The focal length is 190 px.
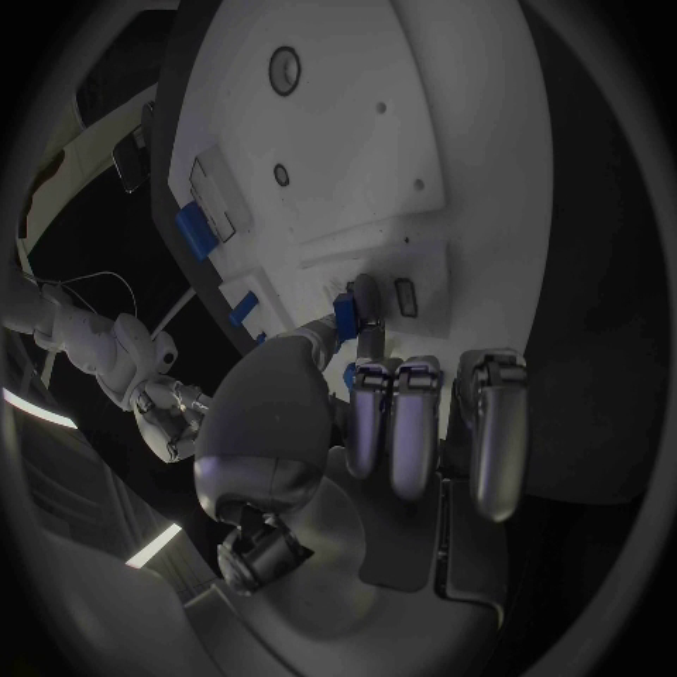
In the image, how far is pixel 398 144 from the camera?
62 mm

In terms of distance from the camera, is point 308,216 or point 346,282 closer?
point 308,216

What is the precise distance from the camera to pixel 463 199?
0.224 ft

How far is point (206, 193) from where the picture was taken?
13.6cm

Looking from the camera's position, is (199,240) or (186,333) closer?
(199,240)

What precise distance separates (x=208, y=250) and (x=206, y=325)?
134.1cm

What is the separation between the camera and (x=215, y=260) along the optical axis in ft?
0.847

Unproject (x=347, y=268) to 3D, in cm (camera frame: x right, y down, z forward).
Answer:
(0.4, -3.7, 12.4)

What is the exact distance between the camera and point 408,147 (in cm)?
6.1

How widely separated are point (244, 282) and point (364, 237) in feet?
0.556

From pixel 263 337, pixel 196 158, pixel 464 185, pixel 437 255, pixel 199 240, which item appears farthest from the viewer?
pixel 263 337

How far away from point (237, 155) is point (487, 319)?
0.203 meters

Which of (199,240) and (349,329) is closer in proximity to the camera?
(349,329)

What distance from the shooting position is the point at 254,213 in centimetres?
14.9

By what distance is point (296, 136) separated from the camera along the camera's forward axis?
0.080 metres

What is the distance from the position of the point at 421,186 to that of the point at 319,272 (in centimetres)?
9.0

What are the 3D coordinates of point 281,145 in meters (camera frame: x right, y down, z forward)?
(-0.035, -0.091, 0.088)

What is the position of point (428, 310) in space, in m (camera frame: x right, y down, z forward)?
(0.052, -0.014, 0.109)

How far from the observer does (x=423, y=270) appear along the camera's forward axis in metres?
0.094

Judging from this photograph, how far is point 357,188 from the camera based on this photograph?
8.5 cm

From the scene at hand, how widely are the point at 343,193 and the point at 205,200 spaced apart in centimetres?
15.8

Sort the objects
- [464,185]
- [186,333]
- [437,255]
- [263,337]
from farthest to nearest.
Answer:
[186,333]
[263,337]
[437,255]
[464,185]

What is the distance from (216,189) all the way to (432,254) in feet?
0.565
